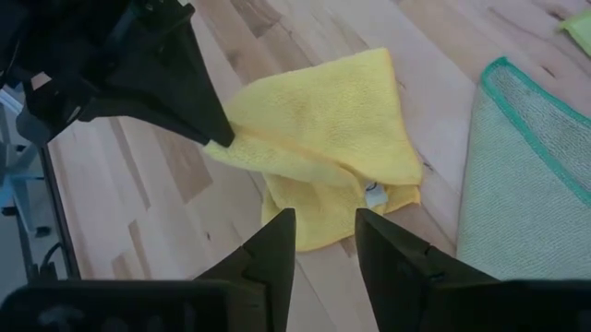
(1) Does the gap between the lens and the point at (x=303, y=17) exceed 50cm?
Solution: no
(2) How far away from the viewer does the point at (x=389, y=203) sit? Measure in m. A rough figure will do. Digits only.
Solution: 0.26
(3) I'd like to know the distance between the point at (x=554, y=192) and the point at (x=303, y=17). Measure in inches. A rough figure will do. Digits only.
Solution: 11
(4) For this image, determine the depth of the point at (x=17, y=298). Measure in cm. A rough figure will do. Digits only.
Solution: 4
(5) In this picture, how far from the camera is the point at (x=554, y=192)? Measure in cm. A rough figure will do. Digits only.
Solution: 22
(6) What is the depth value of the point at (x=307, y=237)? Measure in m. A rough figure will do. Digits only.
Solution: 0.28
